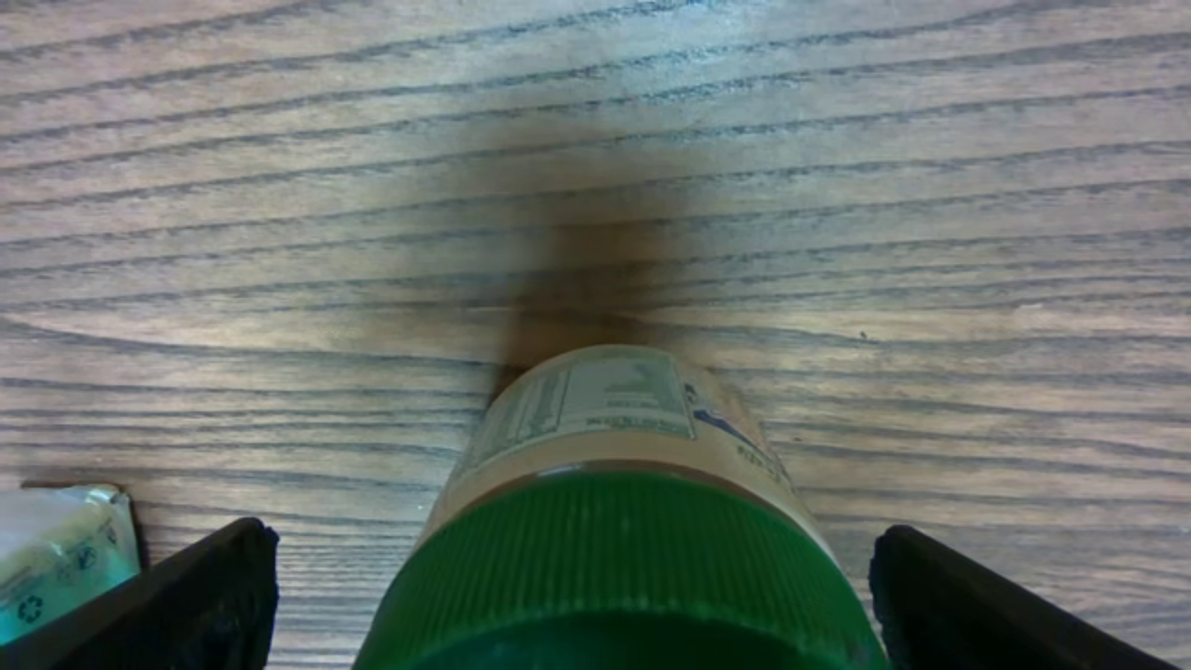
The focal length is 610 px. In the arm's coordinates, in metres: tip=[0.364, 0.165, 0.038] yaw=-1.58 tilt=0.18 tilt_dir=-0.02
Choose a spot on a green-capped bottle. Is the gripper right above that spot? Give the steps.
Green-capped bottle: at (616, 540)
Going straight down, the gripper lands at: (590, 438)
Error right in the picture ≈ 0.004 m
Error up in the picture ≈ 0.019 m, after correcting for the viewing angle (in raw pixels, the point is below the landing spot)
Picture right, in the arm's axes = (cos(yaw), sin(yaw)) = (cos(-1.58), sin(-1.58)) = (-0.009, -1.000)
Picture up, in the arm's axes = (-sin(yaw), cos(yaw)) = (1.000, -0.009)
Move = error right · picture right + error up · picture up = 0.004 · (-0.009, -1.000) + 0.019 · (1.000, -0.009) = (0.019, -0.004) m
New position = tip + move = (0.364, 0.165) + (0.019, -0.004) = (0.383, 0.161) m
Distance to move = √(0.019² + (-0.004)²) = 0.019 m
Lined up (within 0.02 m)? 0.019 < 0.02, so yes
